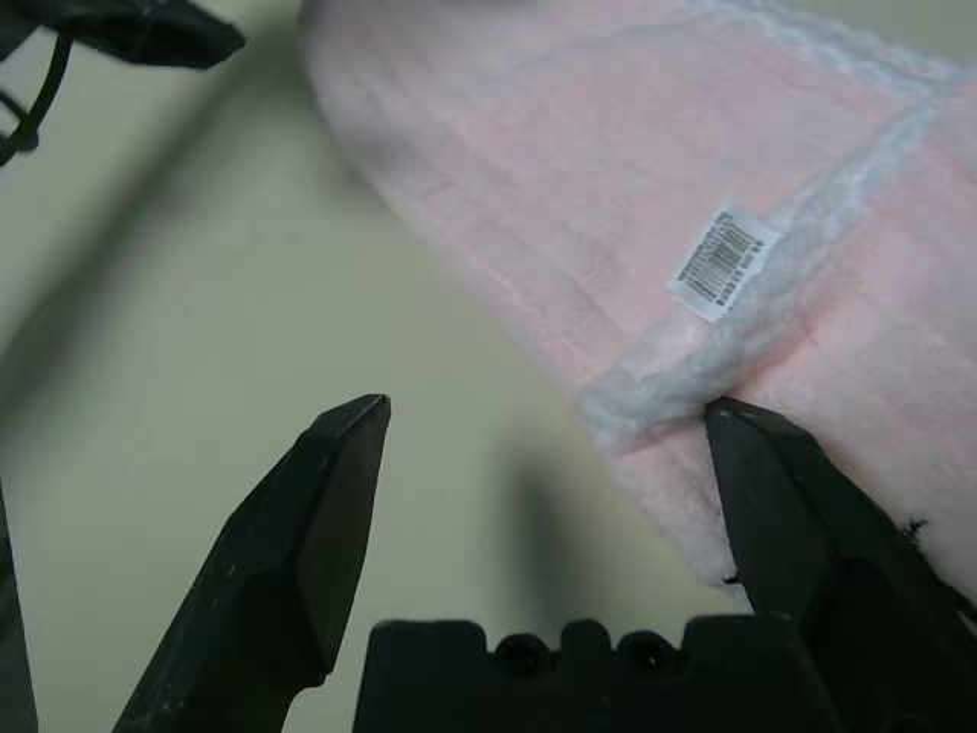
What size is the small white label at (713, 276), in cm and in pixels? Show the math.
Actual size ≈ 2.9 cm
Edges: (691, 310), (754, 218)
Apparent size = √((754 − 691)² + (310 − 218)²) = 112 px
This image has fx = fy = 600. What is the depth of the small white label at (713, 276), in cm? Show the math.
Depth = focal length × actual size / apparent size = 600 × 2.9 / 112 = 15.5 cm
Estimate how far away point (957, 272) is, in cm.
12.7
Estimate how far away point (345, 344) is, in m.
0.206
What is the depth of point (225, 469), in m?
0.204
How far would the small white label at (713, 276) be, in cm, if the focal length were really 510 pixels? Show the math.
Depth = focal length × actual size / apparent size = 510 × 2.9 / 112 = 13.2 cm
